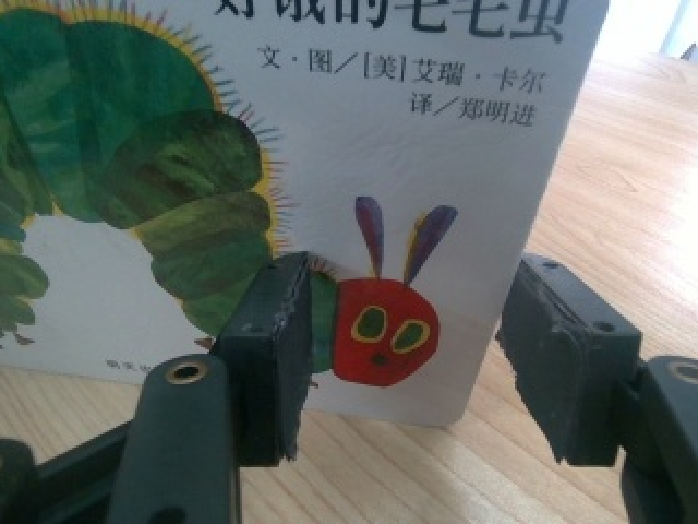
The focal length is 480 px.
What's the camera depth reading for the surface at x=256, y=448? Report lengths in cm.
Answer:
7.4
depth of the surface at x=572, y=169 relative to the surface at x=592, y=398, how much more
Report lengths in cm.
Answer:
17.6
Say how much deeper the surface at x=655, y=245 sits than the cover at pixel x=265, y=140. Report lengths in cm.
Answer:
12.6
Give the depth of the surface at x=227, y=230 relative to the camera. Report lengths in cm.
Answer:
9.2
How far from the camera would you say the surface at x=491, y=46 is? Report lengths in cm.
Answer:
6.4
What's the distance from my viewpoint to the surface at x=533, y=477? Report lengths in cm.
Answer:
13.4
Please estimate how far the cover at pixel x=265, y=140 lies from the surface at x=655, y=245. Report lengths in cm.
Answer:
19.6
